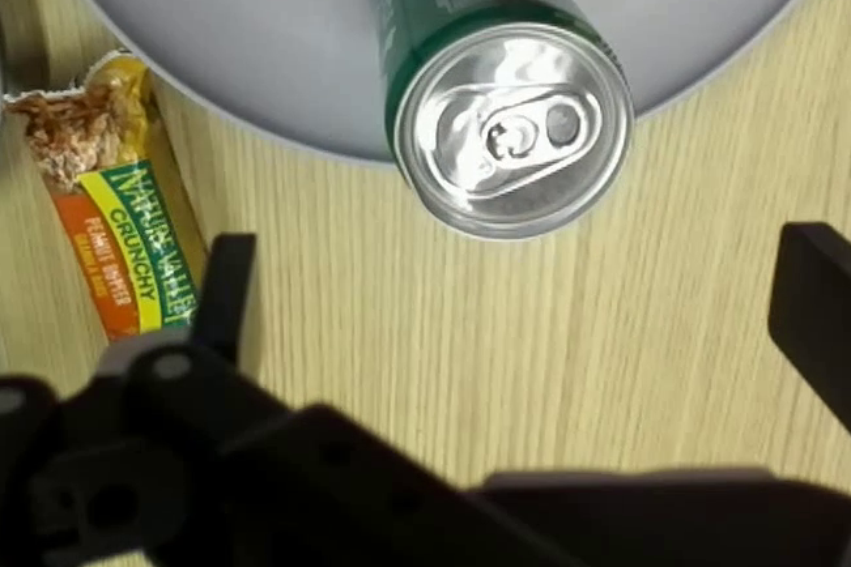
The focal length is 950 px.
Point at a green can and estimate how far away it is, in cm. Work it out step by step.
Location: (513, 114)
Edges: (394, 155), (582, 16)
Apparent size = sqrt((582 - 394)^2 + (155 - 16)^2) = 234 px
True size: about 5.2 cm
Depth = focal length * true size / apparent size = 950 * 5.2 / 234 = 21.1 cm
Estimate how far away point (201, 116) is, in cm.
33.3
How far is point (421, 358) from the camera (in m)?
0.37
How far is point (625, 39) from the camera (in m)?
0.31
